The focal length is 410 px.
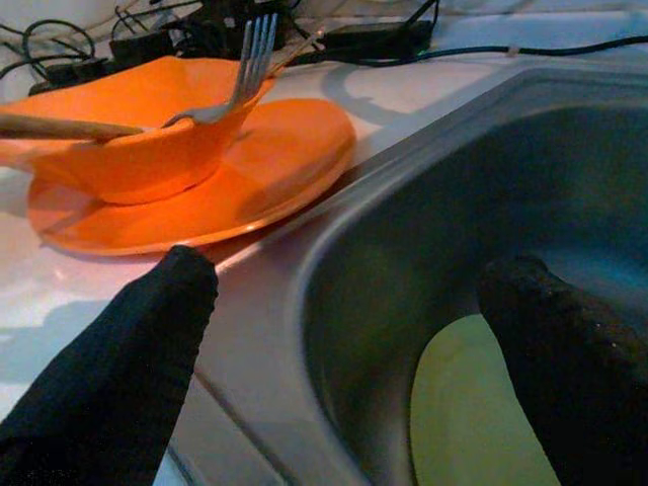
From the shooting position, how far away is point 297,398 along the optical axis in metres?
0.146

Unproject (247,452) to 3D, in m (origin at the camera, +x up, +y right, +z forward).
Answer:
(-0.067, -0.025, 0.128)

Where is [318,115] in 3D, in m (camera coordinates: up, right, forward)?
(0.099, -0.006, 0.329)

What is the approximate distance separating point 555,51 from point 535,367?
445 millimetres

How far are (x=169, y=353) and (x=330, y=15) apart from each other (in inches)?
25.55

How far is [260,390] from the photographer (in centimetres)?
14.9

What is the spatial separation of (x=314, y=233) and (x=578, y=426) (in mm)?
170

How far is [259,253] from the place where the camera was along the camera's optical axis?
21.5cm

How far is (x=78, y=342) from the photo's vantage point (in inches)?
2.57

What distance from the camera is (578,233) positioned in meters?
0.367

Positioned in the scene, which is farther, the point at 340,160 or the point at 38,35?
the point at 38,35

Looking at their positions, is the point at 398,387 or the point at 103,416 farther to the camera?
the point at 398,387

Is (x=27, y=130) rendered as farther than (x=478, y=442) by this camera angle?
No

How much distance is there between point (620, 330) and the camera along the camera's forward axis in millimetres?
65

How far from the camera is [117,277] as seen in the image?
216 mm

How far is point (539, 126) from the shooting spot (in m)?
0.330

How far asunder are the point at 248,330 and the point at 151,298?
10.4 cm

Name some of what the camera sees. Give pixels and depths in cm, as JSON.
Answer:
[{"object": "orange plate", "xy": [252, 172], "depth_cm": 28.4}]
